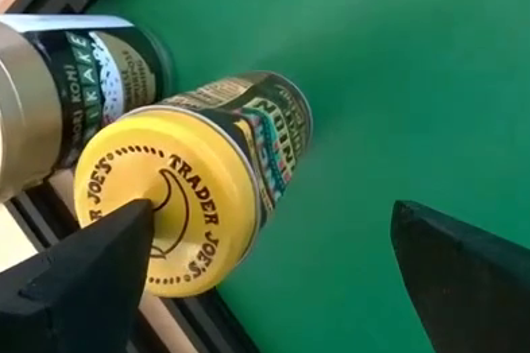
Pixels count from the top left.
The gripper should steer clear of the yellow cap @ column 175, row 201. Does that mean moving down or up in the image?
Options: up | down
down

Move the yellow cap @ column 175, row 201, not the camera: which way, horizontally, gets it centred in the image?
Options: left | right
right

